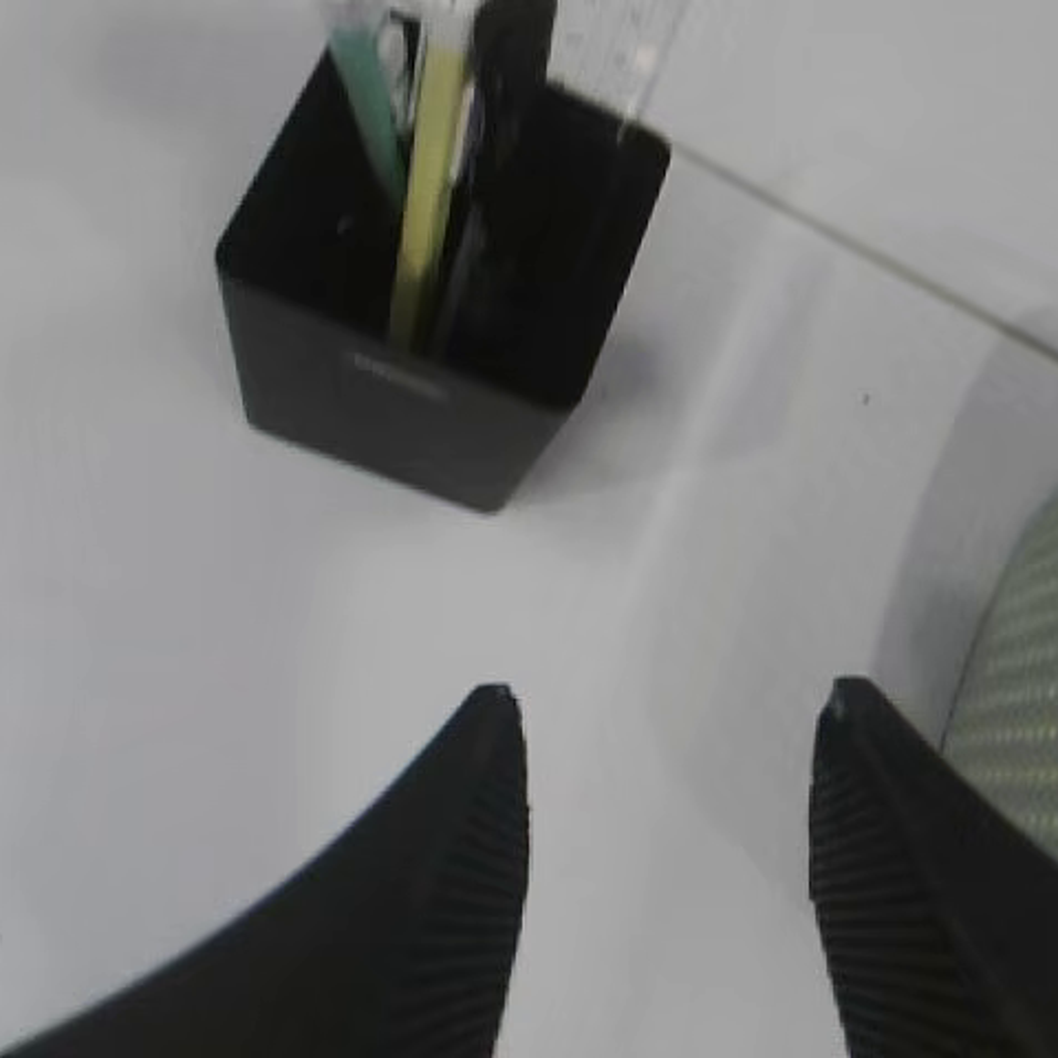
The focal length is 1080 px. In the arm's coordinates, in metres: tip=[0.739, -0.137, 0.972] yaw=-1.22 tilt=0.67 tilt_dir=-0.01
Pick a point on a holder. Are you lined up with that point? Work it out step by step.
Holder: at (455, 424)
Spot straight below the gripper: (469, 708)
Gap right in the image ≈ -0.013 m
Gap up in the image ≈ 0.062 m
Image right, in the arm's axes = (cos(yaw), sin(yaw)) = (cos(-1.22), sin(-1.22)) = (0.344, -0.939)
Image up, in the arm's axes = (-sin(yaw), cos(yaw)) = (0.939, 0.344)
Move = gap right × image right + gap up × image up = -0.013 × (0.344, -0.939) + 0.062 × (0.939, 0.344) = (0.054, 0.034) m
Goal = tip + move = (0.739, -0.137) + (0.054, 0.034) = (0.793, -0.103) m
Distance to move = √(0.054² + 0.034²) = 0.064 m
Lined up (within 0.02 m)? 0.064 ≥ 0.02, so no
